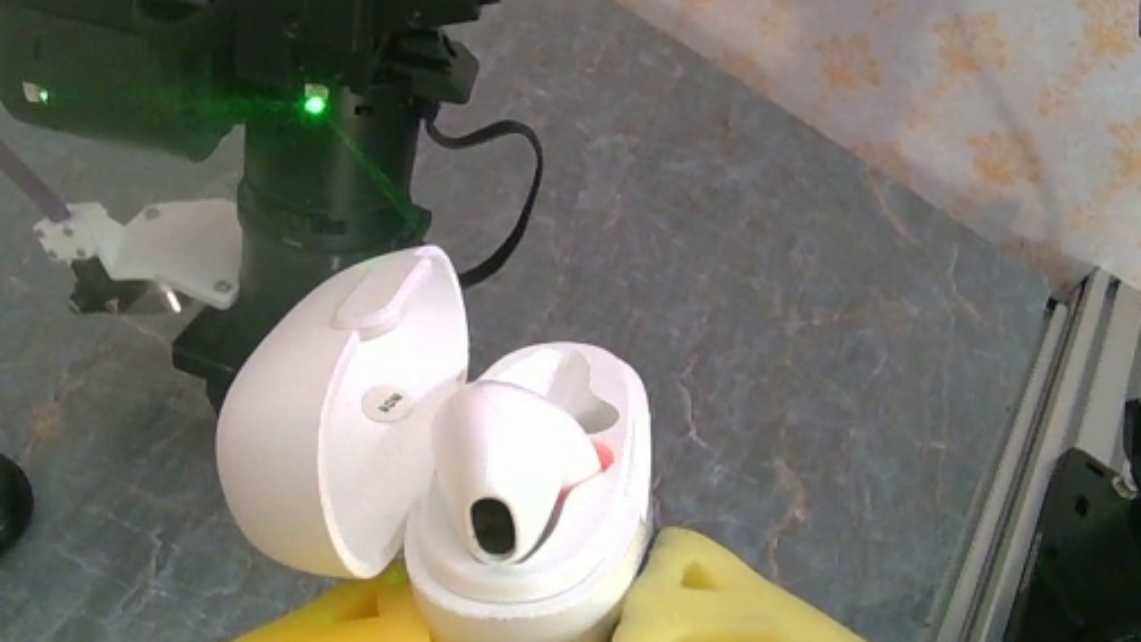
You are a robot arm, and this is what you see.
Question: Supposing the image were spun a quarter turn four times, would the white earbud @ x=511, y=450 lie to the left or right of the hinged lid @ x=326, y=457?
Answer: right

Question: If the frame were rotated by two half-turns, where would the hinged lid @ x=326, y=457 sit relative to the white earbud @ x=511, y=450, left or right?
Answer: left

